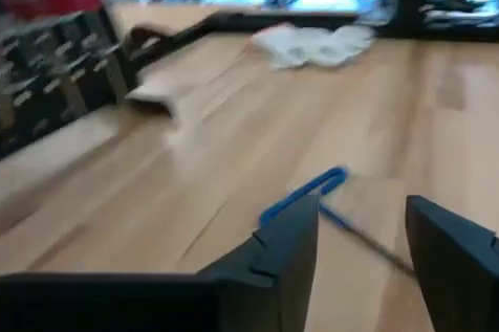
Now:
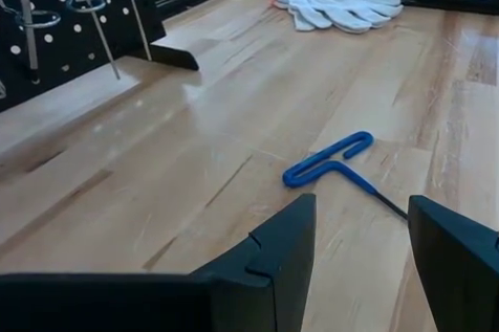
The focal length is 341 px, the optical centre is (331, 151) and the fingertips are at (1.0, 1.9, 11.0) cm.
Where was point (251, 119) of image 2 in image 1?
[228, 161]
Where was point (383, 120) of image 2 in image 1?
[357, 154]
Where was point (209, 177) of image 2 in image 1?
[187, 223]
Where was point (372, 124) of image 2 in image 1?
[348, 158]
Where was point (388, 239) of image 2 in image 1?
[365, 273]
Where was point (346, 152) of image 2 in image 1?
[323, 188]
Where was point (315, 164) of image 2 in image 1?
[292, 203]
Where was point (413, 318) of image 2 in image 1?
out of view
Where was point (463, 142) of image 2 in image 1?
[435, 171]
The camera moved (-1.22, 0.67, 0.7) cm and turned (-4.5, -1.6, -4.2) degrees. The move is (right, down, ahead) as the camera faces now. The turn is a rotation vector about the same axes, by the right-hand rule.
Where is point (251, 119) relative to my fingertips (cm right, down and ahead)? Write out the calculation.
Match in image 1: (228, 161)
Lens distortion: small
With the camera's turn undone = (228, 161) rotated by (4.5, 1.6, 4.2) degrees = (239, 127)
Shift in x = 239 - 251 = -12 px
Pixels from centre = 239 - 331 = -92 px
Depth = (focal length · move right - pixels from centre · move ahead) / shift = (341 · (-1.22) - (-92) · 0.7) / (-12) = (-416.02 - (-64.4)) / (-12) = -351.62 / (-12) = 29.3 cm
Right of the camera = (x - centre x) · depth / focal length = (251 - 331) · 29.3 / 341 = -6.9 cm
Down from the camera = (y - centre y) · depth / focal length = (119 - 151) · 29.3 / 341 = -2.7 cm
From the fingertips = (right, down, depth) - fingertips = (-6.9, -2.7, 29.3) - (1.0, 1.9, 11.0) = (-7.9, -4.6, 18.3) cm
If I closed now, would that point be between the fingertips? no
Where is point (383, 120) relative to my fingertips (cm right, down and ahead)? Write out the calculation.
Match in image 1: (357, 154)
Lens distortion: small
With the camera's turn undone = (357, 154) rotated by (4.5, 1.6, 4.2) degrees = (367, 129)
Shift in x = 367 - 383 = -16 px
Pixels from centre = 367 - 331 = 36 px
Depth = (focal length · move right - pixels from centre · move ahead) / shift = (341 · (-1.22) - 36 · 0.7) / (-16) = (-416.02 - 25.2) / (-16) = -441.22 / (-16) = 27.6 cm
Right of the camera = (x - centre x) · depth / focal length = (383 - 331) · 27.6 / 341 = 4.2 cm
Down from the camera = (y - centre y) · depth / focal length = (120 - 151) · 27.6 / 341 = -2.5 cm
From the fingertips = (right, down, depth) - fingertips = (4.2, -2.5, 27.6) - (1.0, 1.9, 11.0) = (3.2, -4.4, 16.6) cm
If I closed now, would that point be between the fingertips? no
